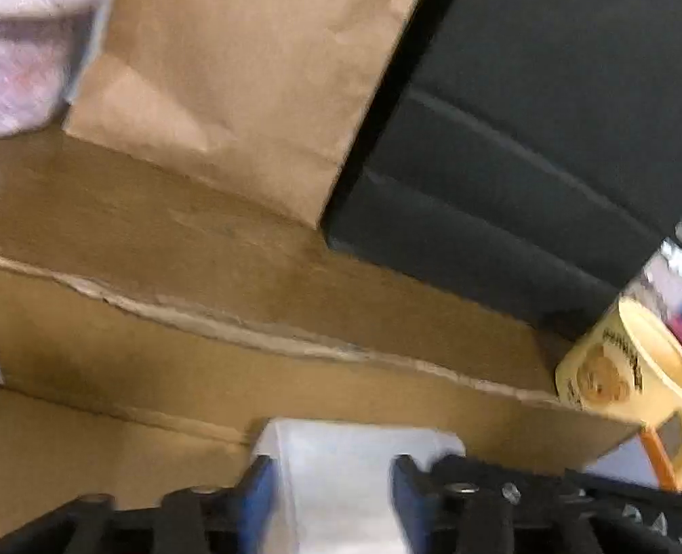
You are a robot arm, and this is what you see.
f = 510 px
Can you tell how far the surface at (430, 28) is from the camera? It's about 288 mm away.
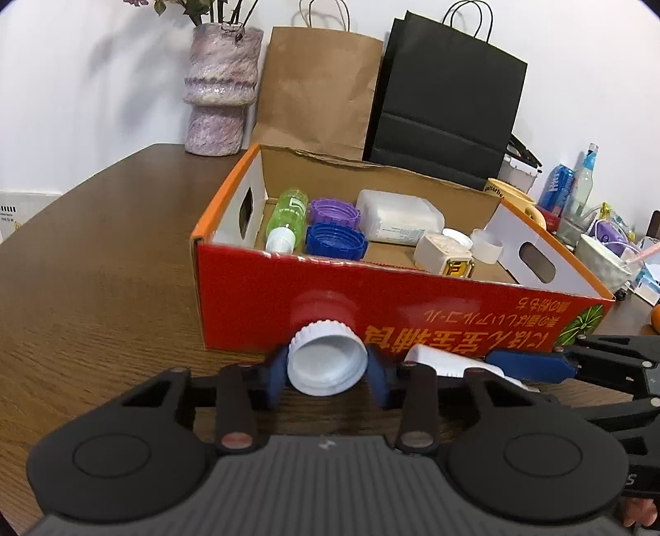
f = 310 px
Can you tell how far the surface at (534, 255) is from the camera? It's about 298 mm away.
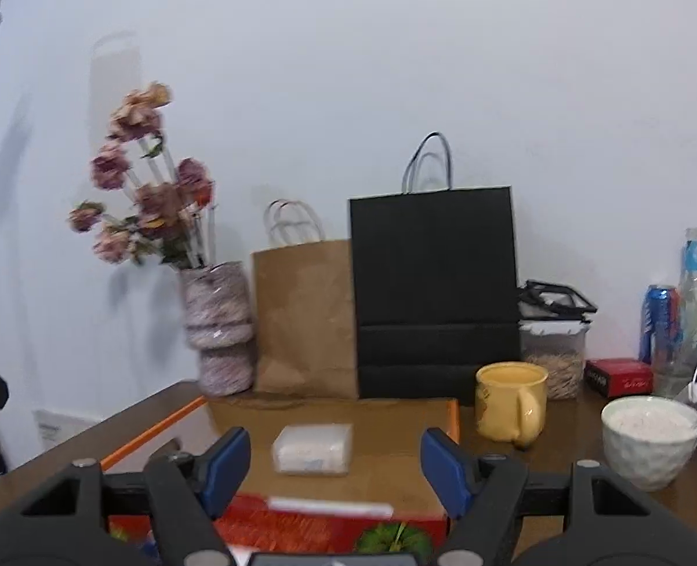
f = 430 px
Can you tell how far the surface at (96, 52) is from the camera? It's about 919 mm away.
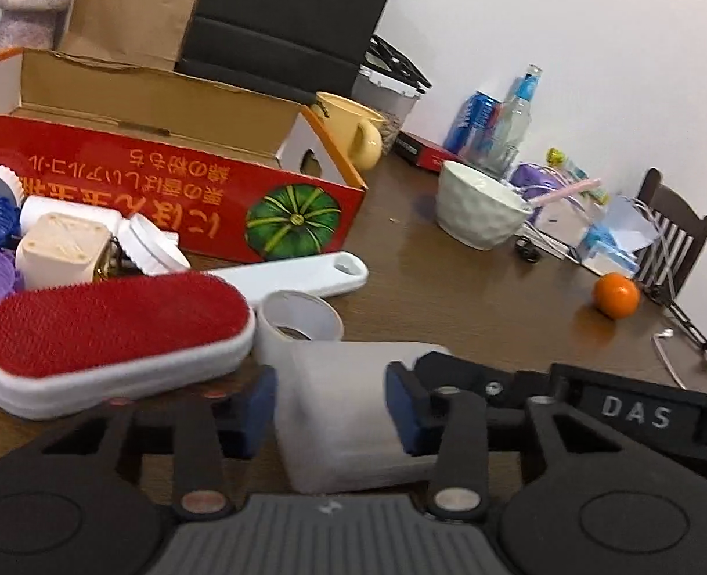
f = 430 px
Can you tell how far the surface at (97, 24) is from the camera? It's about 473 mm away.
